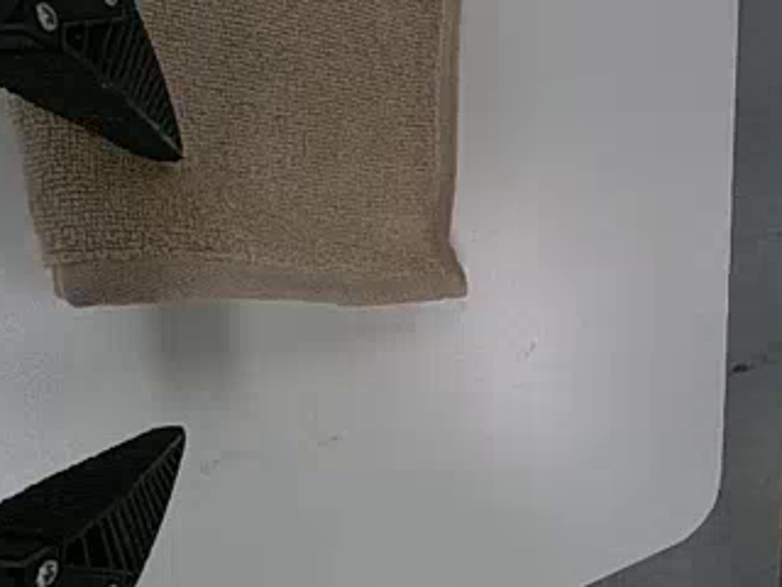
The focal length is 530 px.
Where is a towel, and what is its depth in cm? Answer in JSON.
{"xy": [294, 147], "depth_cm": 20.5}
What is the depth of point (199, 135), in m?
0.18
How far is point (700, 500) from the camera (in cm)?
35.6
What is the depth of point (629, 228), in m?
0.30
